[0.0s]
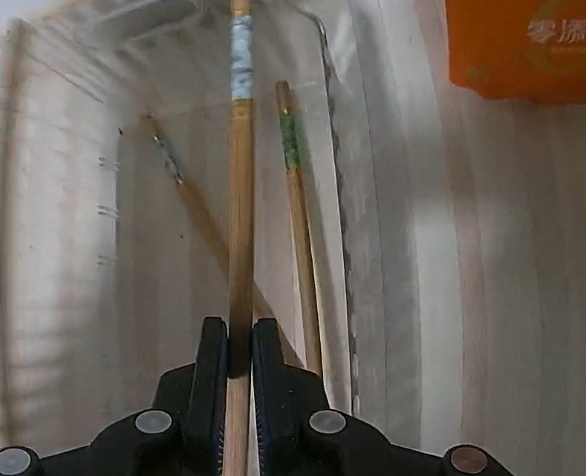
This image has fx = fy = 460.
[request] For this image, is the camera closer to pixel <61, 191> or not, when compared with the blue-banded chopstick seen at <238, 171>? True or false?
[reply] False.
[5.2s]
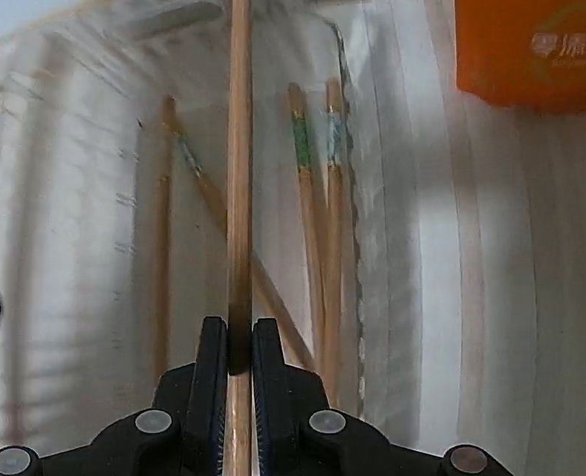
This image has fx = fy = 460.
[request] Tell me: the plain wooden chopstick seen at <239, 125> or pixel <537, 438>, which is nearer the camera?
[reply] The plain wooden chopstick seen at <239, 125>.
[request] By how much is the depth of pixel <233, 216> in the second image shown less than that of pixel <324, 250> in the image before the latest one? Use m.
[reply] 0.096 m.
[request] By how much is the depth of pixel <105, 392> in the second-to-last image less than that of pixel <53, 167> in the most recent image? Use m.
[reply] 0.048 m.
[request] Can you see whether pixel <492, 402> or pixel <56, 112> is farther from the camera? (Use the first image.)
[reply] Pixel <56, 112>.
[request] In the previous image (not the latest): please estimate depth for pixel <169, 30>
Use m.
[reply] 0.250 m.
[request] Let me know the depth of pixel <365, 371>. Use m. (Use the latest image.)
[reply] 0.219 m.
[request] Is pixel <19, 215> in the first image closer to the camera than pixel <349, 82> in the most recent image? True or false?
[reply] False.
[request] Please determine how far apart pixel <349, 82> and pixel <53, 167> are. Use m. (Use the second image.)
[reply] 0.213 m.
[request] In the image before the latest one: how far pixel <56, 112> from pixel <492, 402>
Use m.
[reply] 0.320 m.
